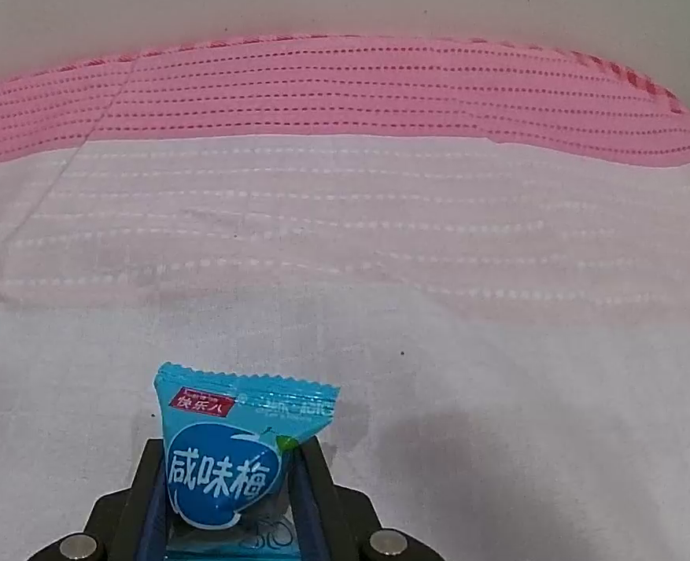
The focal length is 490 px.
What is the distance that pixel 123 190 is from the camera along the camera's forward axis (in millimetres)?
210

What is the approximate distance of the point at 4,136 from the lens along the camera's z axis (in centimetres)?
25.6

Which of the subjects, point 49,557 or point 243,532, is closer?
point 49,557

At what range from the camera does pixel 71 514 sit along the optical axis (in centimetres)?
10.4

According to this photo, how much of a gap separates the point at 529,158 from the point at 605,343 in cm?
12.3

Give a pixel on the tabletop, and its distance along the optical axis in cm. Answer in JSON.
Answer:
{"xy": [313, 284], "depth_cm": 17.1}

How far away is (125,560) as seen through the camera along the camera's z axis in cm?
6.3

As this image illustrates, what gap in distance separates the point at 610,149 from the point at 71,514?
336mm

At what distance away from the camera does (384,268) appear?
0.588 feet

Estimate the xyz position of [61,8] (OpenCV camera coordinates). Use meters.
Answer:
(-0.209, -0.230, 0.297)

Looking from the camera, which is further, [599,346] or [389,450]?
[599,346]

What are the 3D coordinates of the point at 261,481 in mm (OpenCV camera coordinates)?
(-17, 44, 100)

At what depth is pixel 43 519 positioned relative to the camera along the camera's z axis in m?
0.101

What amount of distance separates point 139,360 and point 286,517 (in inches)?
2.84

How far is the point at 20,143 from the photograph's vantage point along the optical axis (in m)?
0.247

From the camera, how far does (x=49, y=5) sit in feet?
0.958

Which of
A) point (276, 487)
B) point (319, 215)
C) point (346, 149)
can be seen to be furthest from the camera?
point (346, 149)

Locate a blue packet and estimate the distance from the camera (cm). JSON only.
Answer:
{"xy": [234, 465], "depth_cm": 9.9}
